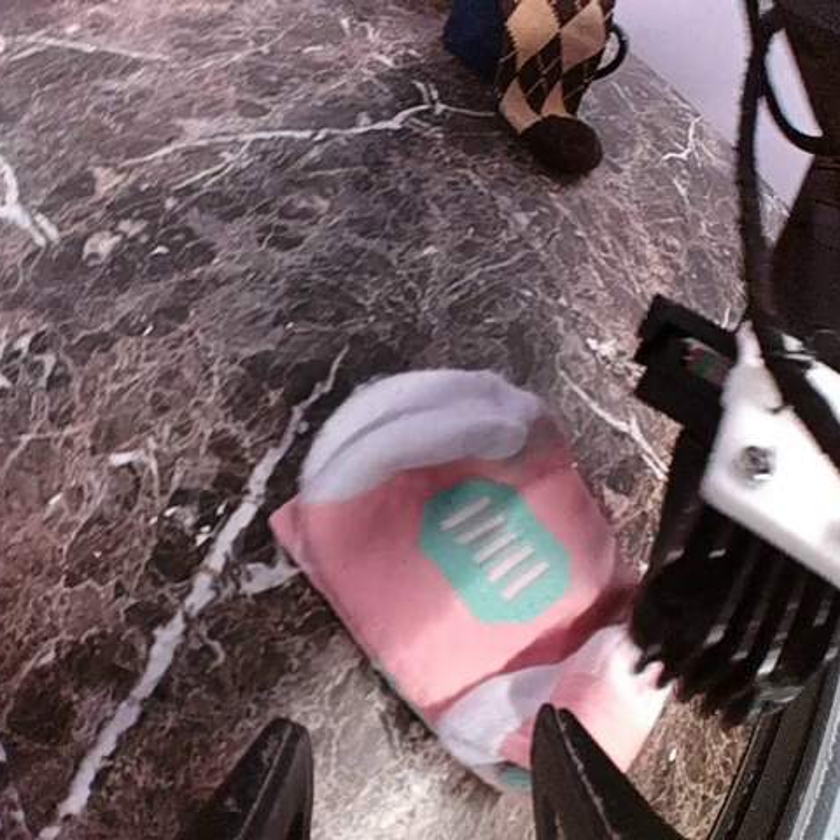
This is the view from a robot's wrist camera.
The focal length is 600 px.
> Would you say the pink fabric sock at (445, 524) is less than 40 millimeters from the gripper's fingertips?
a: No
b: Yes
a
